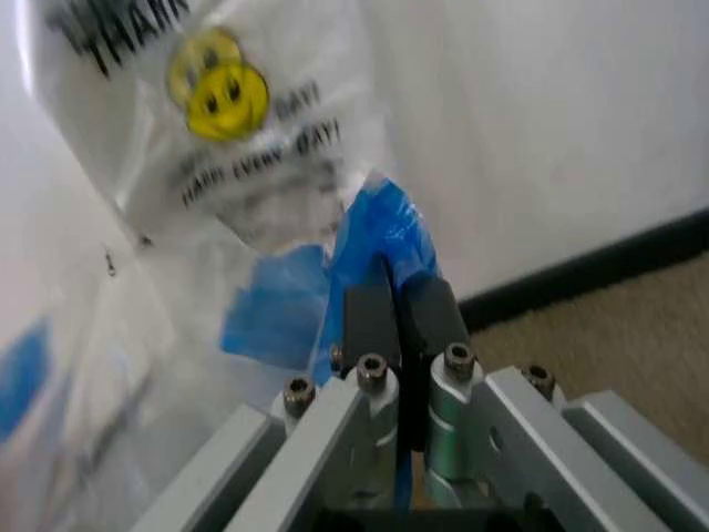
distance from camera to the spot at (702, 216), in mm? Approximately 436 mm
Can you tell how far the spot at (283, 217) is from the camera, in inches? Approximately 16.1 in
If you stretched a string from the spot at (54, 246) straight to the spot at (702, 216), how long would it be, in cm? Approximately 84.7 cm
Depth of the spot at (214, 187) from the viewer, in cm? Approximately 41.7 cm
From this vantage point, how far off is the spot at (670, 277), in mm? Approximately 460 mm
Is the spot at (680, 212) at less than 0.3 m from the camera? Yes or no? No
